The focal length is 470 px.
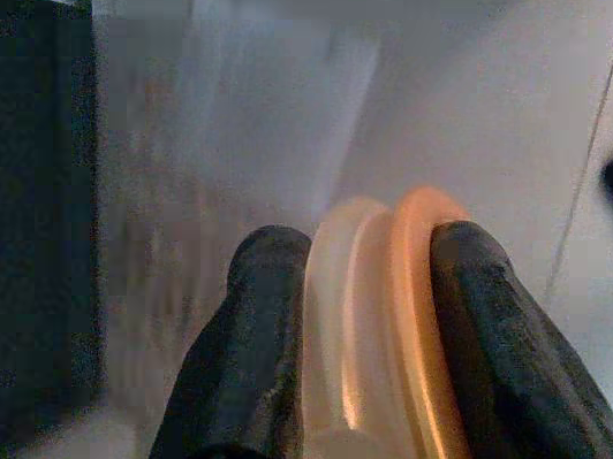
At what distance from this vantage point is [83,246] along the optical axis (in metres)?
0.874

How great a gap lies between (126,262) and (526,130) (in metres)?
0.713

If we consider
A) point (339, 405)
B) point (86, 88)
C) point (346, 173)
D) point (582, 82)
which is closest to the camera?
point (339, 405)

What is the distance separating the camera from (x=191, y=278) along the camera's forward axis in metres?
0.834

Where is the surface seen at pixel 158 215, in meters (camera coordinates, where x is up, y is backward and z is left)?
(0.024, -0.831, 0.256)

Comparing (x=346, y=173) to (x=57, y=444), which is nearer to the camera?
(x=346, y=173)

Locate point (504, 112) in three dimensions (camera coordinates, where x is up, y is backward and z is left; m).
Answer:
(0.141, -0.548, -0.238)

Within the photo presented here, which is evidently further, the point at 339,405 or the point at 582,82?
the point at 582,82

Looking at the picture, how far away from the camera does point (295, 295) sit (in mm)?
71

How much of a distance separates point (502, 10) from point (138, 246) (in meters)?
0.692

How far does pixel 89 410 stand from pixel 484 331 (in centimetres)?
106.3

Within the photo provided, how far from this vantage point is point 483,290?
0.066m

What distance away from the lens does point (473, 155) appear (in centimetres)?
57.3

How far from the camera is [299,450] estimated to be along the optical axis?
0.205 ft

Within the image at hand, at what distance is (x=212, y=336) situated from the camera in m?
0.066

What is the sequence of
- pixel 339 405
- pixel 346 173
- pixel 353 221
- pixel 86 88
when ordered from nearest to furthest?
pixel 339 405
pixel 353 221
pixel 346 173
pixel 86 88

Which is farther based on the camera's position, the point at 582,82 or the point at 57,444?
the point at 57,444

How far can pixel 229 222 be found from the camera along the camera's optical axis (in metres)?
0.769

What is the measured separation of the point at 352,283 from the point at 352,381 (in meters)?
0.016

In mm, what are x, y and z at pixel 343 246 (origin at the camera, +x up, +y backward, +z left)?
(-3, -83, -7)

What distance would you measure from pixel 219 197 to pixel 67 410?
1.746 ft

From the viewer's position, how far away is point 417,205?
0.316 feet

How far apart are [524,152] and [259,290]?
55.8 centimetres
